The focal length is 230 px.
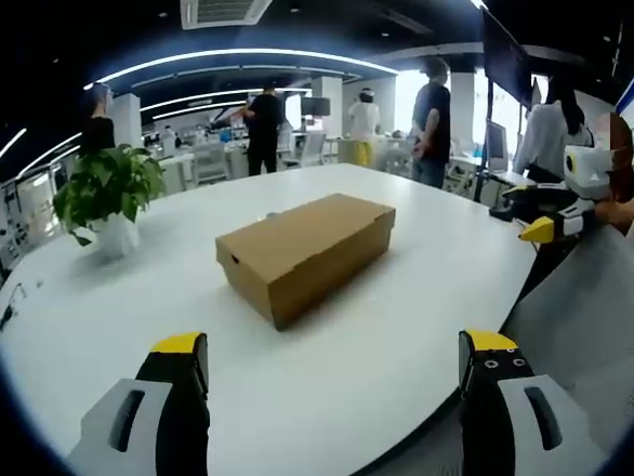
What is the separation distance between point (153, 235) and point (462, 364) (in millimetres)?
766

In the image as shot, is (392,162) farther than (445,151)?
Yes

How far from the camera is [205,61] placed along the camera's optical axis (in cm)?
322.3

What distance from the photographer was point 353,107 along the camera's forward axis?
3319 mm

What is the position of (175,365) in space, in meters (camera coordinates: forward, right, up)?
(0.070, -0.059, -0.052)

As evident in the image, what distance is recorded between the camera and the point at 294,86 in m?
5.848

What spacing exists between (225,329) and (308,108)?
4.049 m

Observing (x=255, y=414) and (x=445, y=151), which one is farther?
(x=445, y=151)

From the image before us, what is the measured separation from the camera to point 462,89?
11.250ft

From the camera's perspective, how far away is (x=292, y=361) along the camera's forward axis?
0.817ft

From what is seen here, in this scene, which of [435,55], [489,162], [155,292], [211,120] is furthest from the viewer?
[211,120]

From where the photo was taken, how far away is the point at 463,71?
3224 mm

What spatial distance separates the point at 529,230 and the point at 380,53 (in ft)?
18.170

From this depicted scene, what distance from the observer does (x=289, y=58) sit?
4083 mm

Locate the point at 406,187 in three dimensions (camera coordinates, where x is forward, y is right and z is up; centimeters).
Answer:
(89.2, 37.3, 21.2)

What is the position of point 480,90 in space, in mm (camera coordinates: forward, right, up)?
(3095, 3364, 3118)

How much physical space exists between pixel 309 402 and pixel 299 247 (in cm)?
20.0

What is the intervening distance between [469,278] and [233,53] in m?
5.150

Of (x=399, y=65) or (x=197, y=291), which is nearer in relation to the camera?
(x=197, y=291)

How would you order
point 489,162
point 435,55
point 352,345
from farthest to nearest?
point 435,55
point 489,162
point 352,345

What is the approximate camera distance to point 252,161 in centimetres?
256.1

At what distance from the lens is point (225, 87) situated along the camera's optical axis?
4.992 meters

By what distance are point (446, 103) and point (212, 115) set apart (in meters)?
6.332
